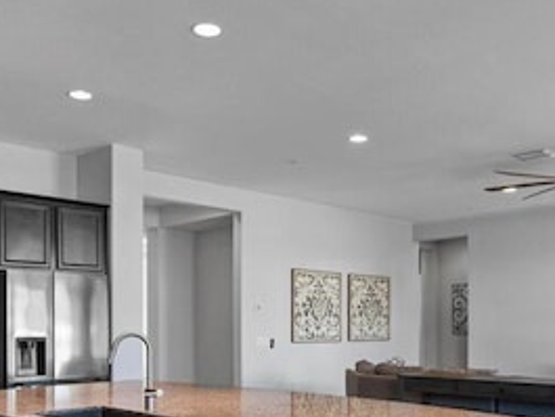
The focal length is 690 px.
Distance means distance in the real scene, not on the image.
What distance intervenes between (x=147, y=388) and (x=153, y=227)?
5886mm

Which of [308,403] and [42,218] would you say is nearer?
[308,403]

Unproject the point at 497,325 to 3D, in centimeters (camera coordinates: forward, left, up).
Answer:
(926, -304, -163)

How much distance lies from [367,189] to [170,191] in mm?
2221

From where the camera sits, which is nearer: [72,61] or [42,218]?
[72,61]

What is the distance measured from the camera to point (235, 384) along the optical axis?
7.70 meters

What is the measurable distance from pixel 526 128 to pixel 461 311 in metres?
6.38

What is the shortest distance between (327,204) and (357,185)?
1.34 meters

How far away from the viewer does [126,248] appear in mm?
5977

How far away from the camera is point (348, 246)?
9.37m

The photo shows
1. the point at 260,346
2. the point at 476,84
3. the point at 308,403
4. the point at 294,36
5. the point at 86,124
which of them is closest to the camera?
the point at 308,403

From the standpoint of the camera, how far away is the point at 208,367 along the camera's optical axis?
29.4 feet

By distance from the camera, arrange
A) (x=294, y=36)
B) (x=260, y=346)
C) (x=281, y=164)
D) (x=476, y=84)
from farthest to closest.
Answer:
1. (x=260, y=346)
2. (x=281, y=164)
3. (x=476, y=84)
4. (x=294, y=36)

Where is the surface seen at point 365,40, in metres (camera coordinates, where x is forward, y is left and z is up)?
(3.80, -0.47, 0.87)

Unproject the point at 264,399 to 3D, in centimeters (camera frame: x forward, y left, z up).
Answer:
(335, 6, -96)

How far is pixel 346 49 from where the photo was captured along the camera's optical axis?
3.92 meters

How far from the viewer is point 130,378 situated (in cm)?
578

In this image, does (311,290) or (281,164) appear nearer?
(281,164)

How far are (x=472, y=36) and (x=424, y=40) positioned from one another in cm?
25

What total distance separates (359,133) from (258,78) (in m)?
1.43

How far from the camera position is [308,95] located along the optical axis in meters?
4.70

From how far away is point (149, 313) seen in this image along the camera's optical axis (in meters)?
9.04

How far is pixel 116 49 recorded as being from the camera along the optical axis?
3999 millimetres
